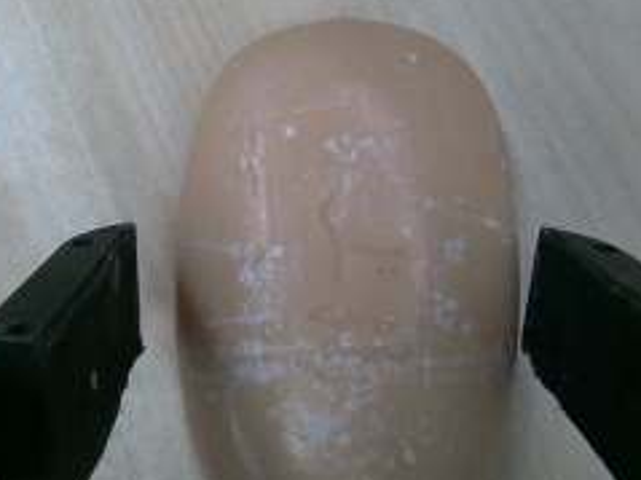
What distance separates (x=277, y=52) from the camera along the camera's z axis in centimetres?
9.8

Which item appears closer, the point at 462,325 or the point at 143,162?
the point at 462,325

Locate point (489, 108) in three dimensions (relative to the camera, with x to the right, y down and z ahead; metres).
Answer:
(0.029, -0.023, 0.104)

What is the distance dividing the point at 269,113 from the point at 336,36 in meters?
0.019

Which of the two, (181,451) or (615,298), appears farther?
(181,451)

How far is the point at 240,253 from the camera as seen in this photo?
0.092m

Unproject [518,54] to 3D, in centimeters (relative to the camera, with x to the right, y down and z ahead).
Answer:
(4.0, -3.7, 11.9)

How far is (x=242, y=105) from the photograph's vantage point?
0.096 metres

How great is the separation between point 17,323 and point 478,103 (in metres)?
0.078

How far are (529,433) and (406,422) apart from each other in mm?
41

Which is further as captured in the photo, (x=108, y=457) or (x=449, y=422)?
(x=108, y=457)

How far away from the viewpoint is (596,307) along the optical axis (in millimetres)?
80

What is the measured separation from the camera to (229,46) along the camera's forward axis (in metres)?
0.115

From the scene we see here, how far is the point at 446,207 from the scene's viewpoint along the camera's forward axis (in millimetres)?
94

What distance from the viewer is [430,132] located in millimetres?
94

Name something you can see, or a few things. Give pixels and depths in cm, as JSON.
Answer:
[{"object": "soap bar", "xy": [350, 285], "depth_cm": 9.2}]

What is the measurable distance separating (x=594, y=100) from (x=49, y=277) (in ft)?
0.348

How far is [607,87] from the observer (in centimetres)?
12.0
